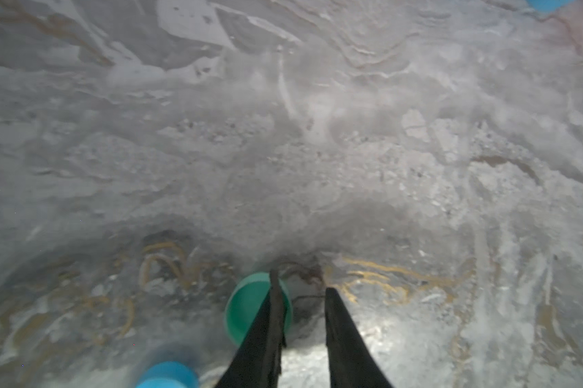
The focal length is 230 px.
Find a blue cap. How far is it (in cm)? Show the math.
Location: (169, 374)
Edge pixels: (143, 374), (195, 374)
Size in the image = 195 − 143 = 52 px
True size ≈ 1.9 cm
Distance from the camera = focal length × true size / size in the image = 230 × 1.9 / 52 = 8.4 cm
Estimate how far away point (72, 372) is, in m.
0.088
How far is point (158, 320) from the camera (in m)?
0.091
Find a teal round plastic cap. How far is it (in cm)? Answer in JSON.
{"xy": [249, 295], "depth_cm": 9.4}
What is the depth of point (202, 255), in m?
0.093
